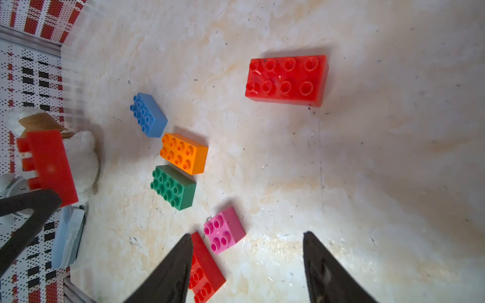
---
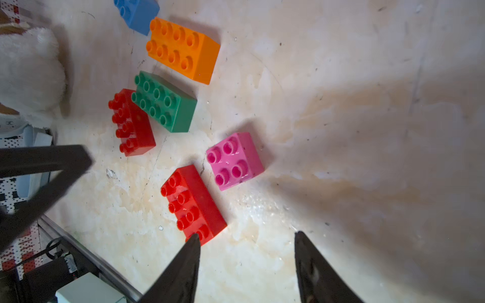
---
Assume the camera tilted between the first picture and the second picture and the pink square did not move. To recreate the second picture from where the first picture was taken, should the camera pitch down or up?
Down.

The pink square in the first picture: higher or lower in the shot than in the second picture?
Lower.

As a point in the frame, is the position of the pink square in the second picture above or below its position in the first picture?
Above.

